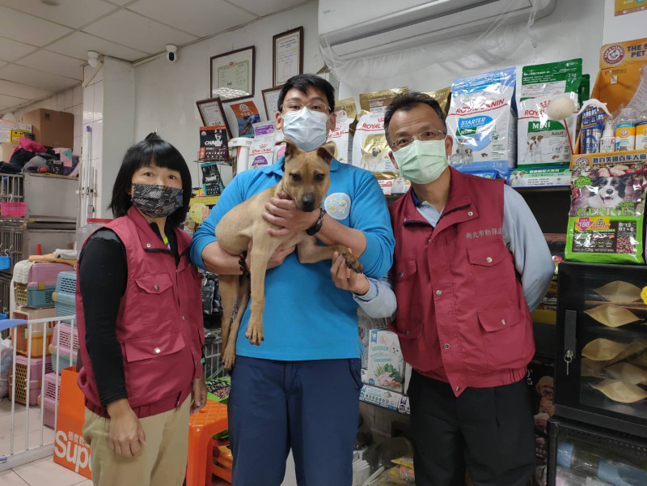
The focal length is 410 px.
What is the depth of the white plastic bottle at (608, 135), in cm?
148.8
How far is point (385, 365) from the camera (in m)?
2.25
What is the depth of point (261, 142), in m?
3.13
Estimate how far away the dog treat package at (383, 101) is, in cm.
238.9
